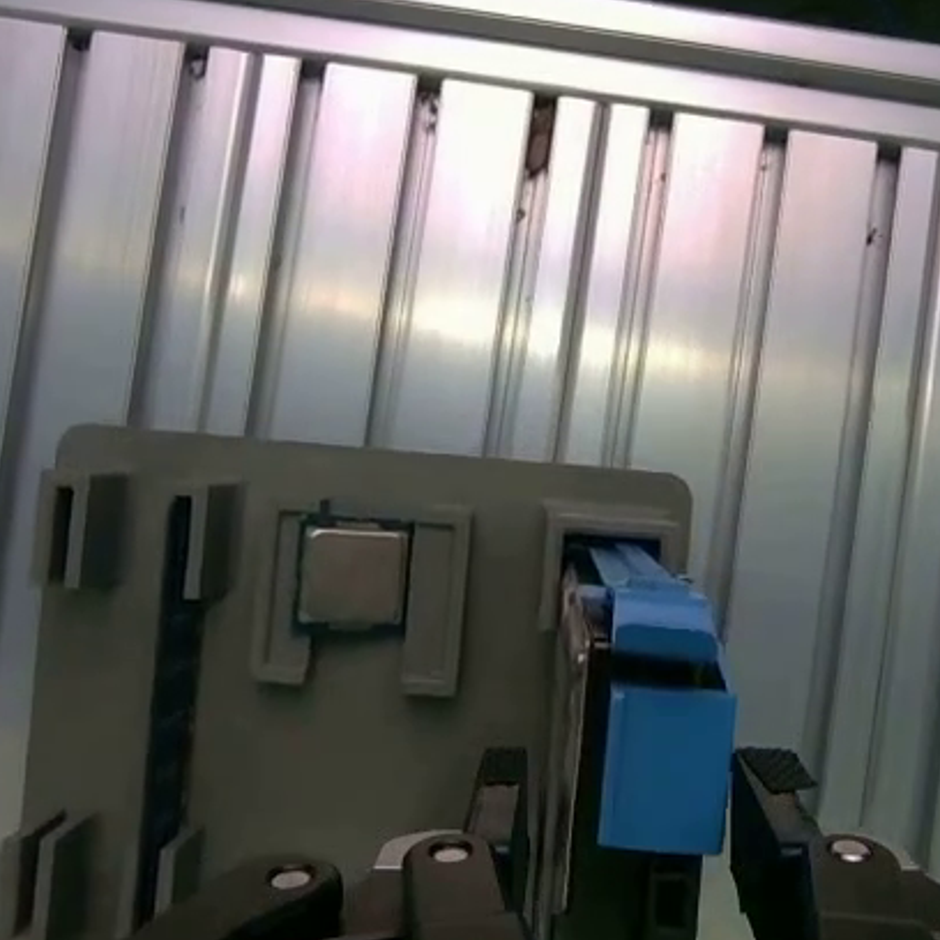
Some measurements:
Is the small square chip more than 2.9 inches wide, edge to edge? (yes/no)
No.
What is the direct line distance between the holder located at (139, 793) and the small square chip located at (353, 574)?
3.4 inches.
